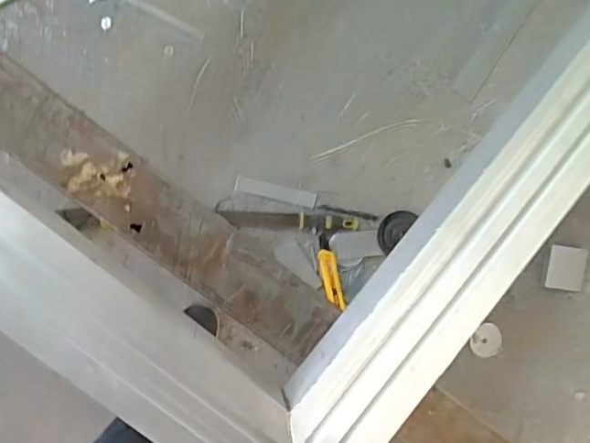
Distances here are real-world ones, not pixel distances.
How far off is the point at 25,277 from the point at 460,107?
0.87m

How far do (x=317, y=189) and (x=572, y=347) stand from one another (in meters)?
0.65

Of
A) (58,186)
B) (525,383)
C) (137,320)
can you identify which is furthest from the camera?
(525,383)

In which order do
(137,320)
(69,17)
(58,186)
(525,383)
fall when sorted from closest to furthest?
(137,320), (58,186), (69,17), (525,383)

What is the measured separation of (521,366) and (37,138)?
1.00 meters

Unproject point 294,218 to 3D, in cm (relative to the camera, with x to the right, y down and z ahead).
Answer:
(-0.2, -0.6, 100.7)

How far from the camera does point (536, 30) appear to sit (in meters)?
1.04

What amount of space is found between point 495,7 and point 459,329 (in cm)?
77.0

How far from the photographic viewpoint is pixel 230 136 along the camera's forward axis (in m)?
1.01

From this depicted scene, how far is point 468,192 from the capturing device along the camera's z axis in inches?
21.04

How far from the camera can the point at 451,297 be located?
532mm

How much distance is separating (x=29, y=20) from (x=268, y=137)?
0.49m

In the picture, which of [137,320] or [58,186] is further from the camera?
[58,186]

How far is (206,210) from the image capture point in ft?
1.87

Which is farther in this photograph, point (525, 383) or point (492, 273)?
point (525, 383)

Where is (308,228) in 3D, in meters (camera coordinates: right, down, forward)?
(0.027, 0.013, 1.016)

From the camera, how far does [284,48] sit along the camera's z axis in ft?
3.30

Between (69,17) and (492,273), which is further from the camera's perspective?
(69,17)

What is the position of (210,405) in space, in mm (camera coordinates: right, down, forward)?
(-84, 183, 513)

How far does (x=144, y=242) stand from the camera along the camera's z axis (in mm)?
558

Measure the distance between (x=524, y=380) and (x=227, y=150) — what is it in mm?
783

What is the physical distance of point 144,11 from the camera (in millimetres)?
969

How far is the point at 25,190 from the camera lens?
507mm
